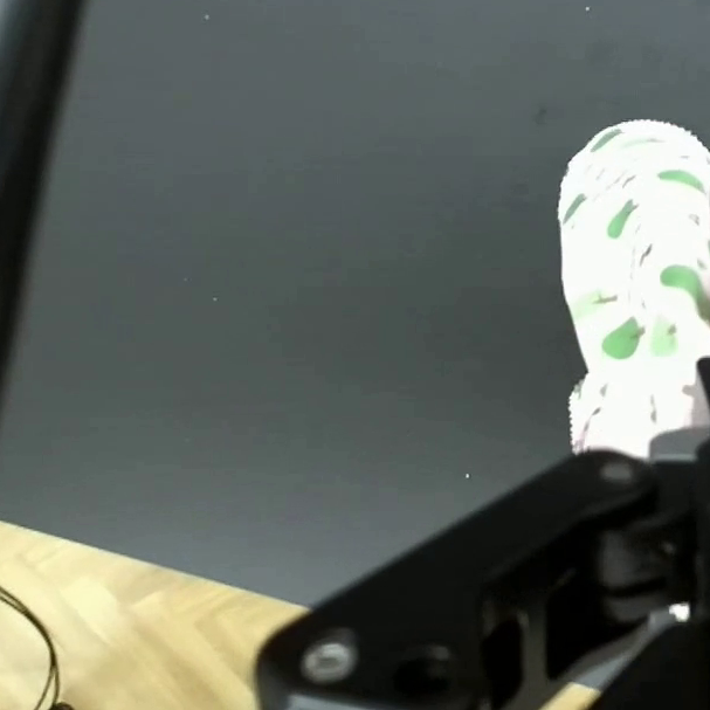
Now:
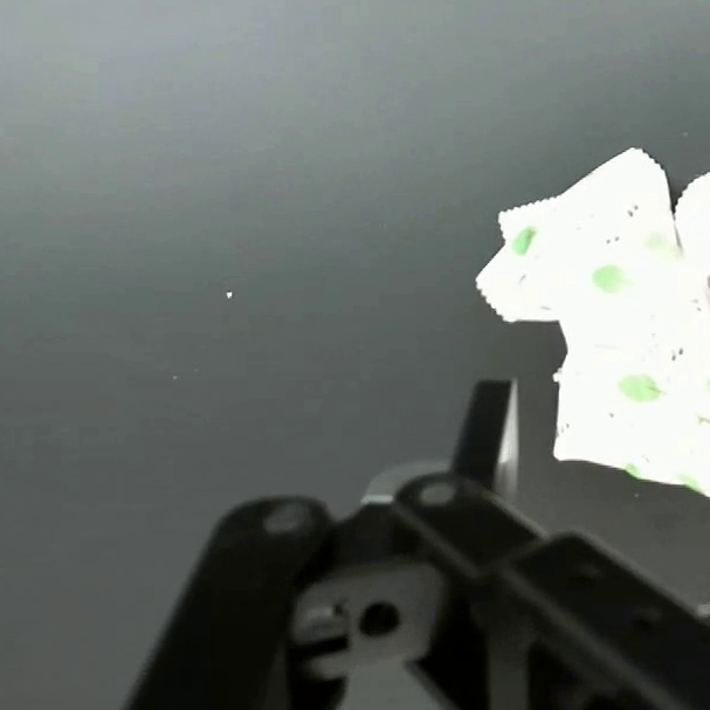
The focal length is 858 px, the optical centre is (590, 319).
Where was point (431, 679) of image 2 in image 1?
on the gripper
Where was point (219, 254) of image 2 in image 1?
out of view
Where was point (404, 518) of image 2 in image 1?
on the gripper
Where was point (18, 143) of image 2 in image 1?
out of view
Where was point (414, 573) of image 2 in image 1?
on the gripper
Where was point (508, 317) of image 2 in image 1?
out of view
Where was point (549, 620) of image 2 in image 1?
on the gripper
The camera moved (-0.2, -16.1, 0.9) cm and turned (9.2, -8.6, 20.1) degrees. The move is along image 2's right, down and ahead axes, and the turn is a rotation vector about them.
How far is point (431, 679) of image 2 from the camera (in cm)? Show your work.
Same point in image 1: it moves with the camera, so can't triangulate
Estimated depth ≈ 11.3 cm
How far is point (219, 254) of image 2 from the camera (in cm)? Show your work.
Same point in image 1: out of view, so can't triangulate
Estimated depth ≈ 39.6 cm
